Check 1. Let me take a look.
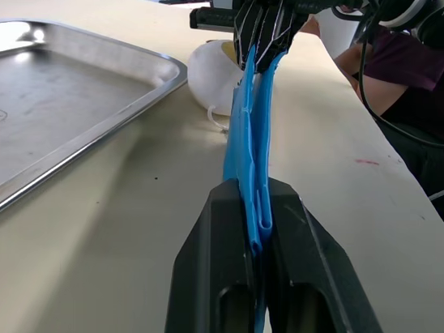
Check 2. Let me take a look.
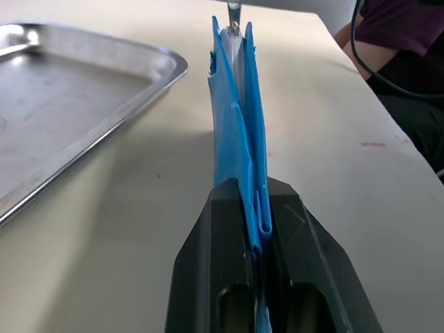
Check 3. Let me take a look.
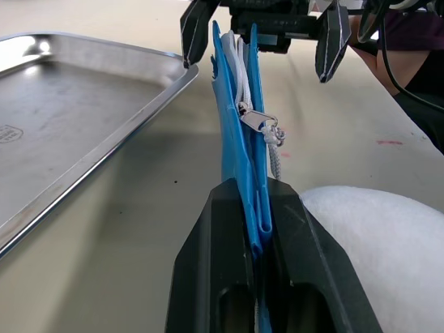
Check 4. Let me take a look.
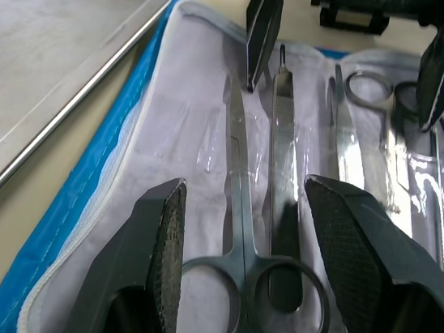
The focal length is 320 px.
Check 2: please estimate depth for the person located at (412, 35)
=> 70.8 centimeters.
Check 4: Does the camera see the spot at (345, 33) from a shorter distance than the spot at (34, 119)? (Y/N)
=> N.
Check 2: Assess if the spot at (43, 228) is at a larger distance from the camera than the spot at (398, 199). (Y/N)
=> N.
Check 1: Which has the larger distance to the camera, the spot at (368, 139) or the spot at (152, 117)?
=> The spot at (368, 139).
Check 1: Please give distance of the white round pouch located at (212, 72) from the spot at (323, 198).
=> 12.7 centimeters.
